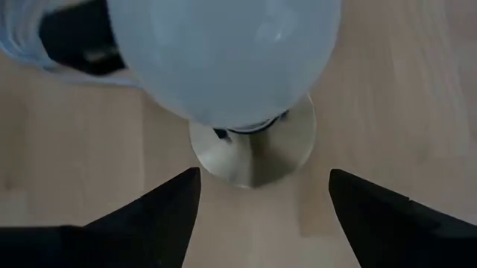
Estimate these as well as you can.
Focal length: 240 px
How far forward until the jaws are level with the round metal disc near 250,159?
(A) 9.1 centimetres
(B) 5.8 centimetres
(C) 14.2 centimetres
(D) 22.3 centimetres
A
Hey, is the hand aimed at the round metal disc near 250,159 to within about 2 centimetres?
(A) Yes
(B) No
B
